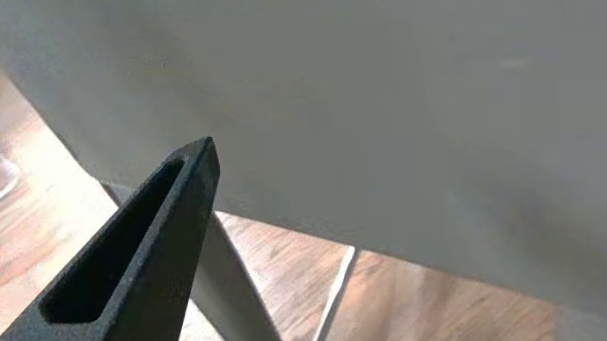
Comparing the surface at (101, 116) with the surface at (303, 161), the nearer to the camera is the surface at (303, 161).
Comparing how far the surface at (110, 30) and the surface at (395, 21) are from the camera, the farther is the surface at (110, 30).
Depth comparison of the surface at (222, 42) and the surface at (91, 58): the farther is the surface at (91, 58).
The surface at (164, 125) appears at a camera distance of 32 centimeters.
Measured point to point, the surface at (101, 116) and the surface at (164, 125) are 5 centimeters apart.
